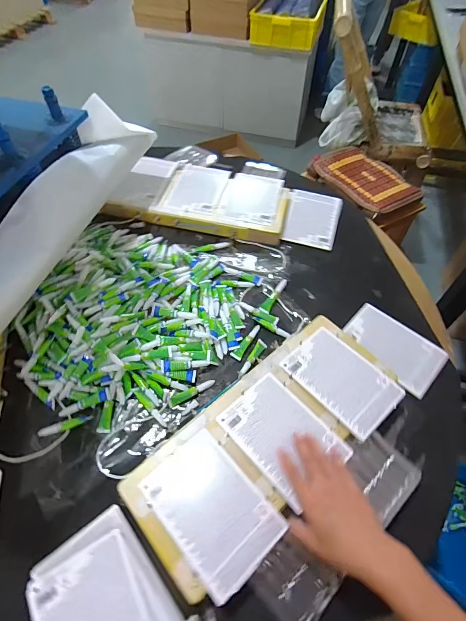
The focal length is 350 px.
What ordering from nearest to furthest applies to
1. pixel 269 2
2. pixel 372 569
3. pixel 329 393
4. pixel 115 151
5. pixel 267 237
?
pixel 372 569
pixel 329 393
pixel 115 151
pixel 267 237
pixel 269 2

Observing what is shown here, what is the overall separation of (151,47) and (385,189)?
1.956m

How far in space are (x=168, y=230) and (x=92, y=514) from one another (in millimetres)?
569

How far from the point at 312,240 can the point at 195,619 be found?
2.244ft

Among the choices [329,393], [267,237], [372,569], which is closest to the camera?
[372,569]

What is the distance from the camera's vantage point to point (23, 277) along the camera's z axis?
0.523m

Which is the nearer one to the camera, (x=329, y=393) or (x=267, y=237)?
(x=329, y=393)

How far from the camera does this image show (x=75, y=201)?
0.586 m

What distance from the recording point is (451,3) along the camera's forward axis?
1.746 meters

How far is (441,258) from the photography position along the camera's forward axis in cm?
187.2

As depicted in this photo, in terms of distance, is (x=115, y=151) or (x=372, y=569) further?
(x=115, y=151)

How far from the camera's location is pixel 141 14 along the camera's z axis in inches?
81.47

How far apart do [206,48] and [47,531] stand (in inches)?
100.12

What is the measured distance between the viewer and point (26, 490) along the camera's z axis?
0.489 metres

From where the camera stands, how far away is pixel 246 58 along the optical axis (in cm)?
211.6

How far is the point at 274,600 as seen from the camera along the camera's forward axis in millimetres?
427

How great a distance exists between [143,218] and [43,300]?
28.5 cm

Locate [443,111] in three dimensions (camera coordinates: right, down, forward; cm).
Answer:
(120.8, -114.3, 200.2)

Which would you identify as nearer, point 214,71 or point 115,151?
point 115,151

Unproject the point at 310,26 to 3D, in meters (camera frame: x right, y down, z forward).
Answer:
(0.417, -1.515, 1.872)

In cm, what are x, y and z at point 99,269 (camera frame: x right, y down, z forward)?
(-26.5, -8.2, 69.3)

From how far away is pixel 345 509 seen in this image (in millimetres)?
386

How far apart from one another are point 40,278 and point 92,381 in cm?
18.3
